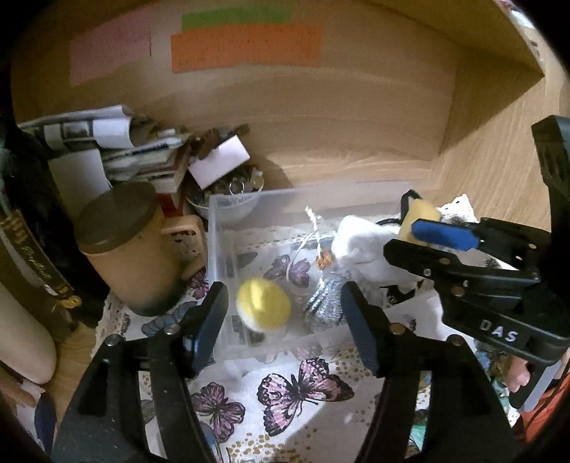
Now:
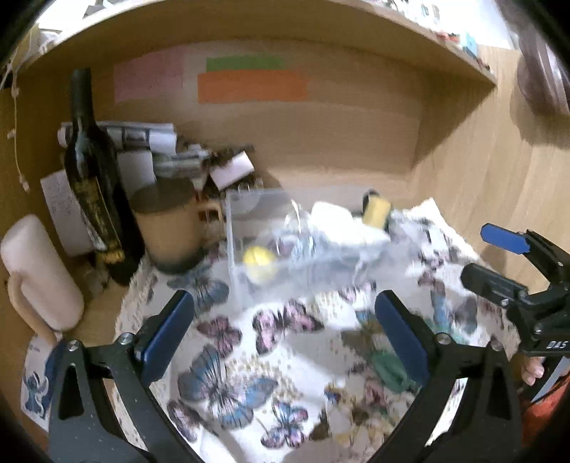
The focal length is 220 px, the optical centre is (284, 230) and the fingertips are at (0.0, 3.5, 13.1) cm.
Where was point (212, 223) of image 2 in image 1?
[192, 242]
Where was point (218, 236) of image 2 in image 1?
[202, 260]
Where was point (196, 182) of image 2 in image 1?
[166, 184]
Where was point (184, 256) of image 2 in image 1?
[156, 294]
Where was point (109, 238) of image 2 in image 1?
[54, 282]
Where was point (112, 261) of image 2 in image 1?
[68, 306]
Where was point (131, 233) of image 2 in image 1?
[85, 267]
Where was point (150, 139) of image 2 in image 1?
[95, 132]
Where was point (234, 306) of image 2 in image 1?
[230, 370]
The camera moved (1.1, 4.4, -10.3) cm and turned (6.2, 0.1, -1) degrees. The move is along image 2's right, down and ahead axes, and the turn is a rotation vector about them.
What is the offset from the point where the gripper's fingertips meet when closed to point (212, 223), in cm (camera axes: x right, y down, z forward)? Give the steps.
Same point in image 1: (192, 242)
Lens distortion: small
Corrected for the turn = (192, 242) rotated by (-6.2, -0.1, 1) degrees = (190, 264)
Parallax in y = 264 − 223 = 41 px
Pixels from centre = 264 − 230 = 34 px
Depth = (focal length × move down − pixels from centre × move ahead) ÷ parallax = (220 × 4.4 − 34 × (-10.3)) ÷ 41 = (968 − (-350.2)) ÷ 41 = 1318.2 ÷ 41 = 32.2 cm
Right of the camera ≈ -11.0 cm
Down from the camera ≈ -1.1 cm
From the fingertips = (right, down, depth) − fingertips = (-11.0, -1.1, 32.2) − (0.0, 3.5, 13.1) = (-11.0, -4.6, 19.1) cm
Between the fingers? no
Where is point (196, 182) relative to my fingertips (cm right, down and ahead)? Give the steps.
Same point in image 1: (166, 184)
Lens distortion: too large to triangulate
Estimated depth ≈ 31.4 cm
Right of the camera ≈ -13.6 cm
Down from the camera ≈ -7.4 cm
From the fingertips = (right, down, depth) − fingertips = (-13.6, -7.4, 31.4) − (0.0, 3.5, 13.1) = (-13.6, -10.9, 18.3) cm
Between the fingers? no
